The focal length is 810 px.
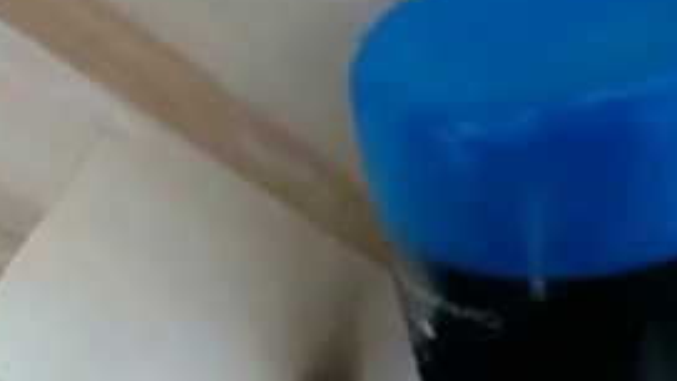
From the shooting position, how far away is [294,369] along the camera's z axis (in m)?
0.096

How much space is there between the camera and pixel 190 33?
73 millimetres

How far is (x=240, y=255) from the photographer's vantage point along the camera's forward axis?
0.284 ft

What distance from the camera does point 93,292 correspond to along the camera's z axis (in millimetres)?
86

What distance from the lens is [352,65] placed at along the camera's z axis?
78mm

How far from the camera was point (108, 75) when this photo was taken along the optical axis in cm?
7.4

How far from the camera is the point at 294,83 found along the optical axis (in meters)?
0.077

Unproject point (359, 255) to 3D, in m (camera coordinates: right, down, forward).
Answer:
(0.002, 0.007, 0.089)

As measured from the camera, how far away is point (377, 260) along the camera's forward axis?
90mm

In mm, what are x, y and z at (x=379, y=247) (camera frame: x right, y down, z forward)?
(4, 6, 89)

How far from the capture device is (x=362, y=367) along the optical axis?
9.7cm

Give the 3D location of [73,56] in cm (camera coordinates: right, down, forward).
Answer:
(-2.4, -1.2, 7.3)

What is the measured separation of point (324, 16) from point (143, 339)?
4.2cm
